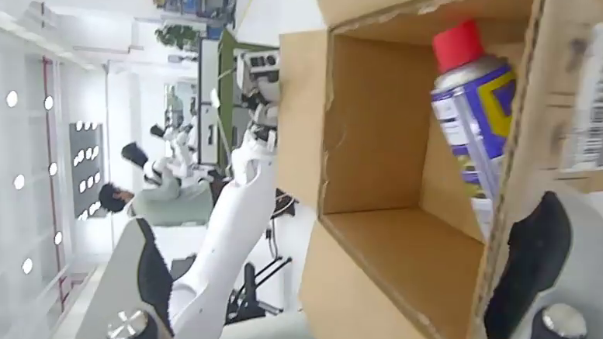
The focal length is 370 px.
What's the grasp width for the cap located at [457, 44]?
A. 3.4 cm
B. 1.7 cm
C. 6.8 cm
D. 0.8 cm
A.
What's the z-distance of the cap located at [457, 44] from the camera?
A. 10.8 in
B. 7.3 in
A.
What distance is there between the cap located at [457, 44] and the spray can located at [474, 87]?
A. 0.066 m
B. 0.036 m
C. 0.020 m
B.
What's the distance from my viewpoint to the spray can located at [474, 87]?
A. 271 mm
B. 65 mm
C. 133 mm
A.
